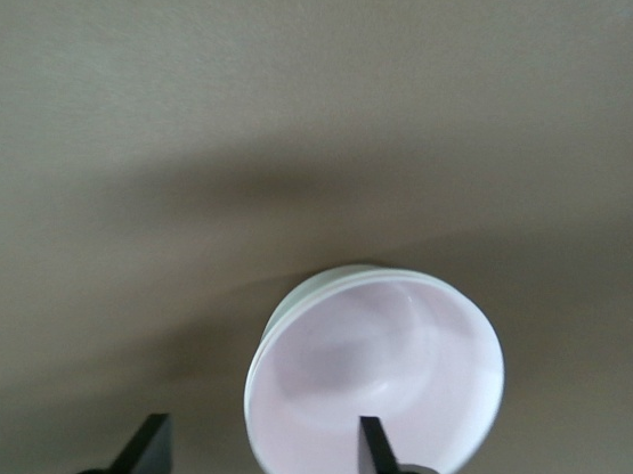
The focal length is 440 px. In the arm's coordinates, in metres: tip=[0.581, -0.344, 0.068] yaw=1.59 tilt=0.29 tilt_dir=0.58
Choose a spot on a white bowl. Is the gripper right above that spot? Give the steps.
White bowl: at (286, 312)
Spot straight below the gripper: (255, 377)
Offset right in the picture: about 0.017 m
Offset up in the picture: about 0.024 m
Picture right, in the arm's axes = (cos(yaw), sin(yaw)) = (cos(1.59), sin(1.59)) = (-0.019, 1.000)
Picture up, in the arm's axes = (-sin(yaw), cos(yaw)) = (-1.000, -0.019)
Move = offset right * picture right + offset up * picture up = 0.017 * (-0.019, 1.000) + 0.024 * (-1.000, -0.019) = (-0.024, 0.017) m
Goal = tip + move = (0.581, -0.344) + (-0.024, 0.017) = (0.557, -0.327) m
Length of the move = sqrt((-0.024)^2 + 0.017^2) = 0.029 m
Lined up (within 0.02 m)? 0.029 >= 0.02, so no
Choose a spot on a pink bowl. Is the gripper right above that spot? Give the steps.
Pink bowl: at (380, 387)
Spot straight below the gripper: (255, 377)
Offset right in the picture: about 0.073 m
Offset up in the picture: about -0.038 m
Picture right, in the arm's axes = (cos(yaw), sin(yaw)) = (cos(1.59), sin(1.59)) = (-0.019, 1.000)
Picture up, in the arm's axes = (-sin(yaw), cos(yaw)) = (-1.000, -0.019)
Move = offset right * picture right + offset up * picture up = 0.073 * (-0.019, 1.000) + (-0.038) * (-1.000, -0.019) = (0.037, 0.074) m
Goal = tip + move = (0.581, -0.344) + (0.037, 0.074) = (0.618, -0.270) m
Length of the move = sqrt(0.037^2 + 0.074^2) = 0.083 m
Lined up (within 0.02 m)? 0.083 >= 0.02, so no
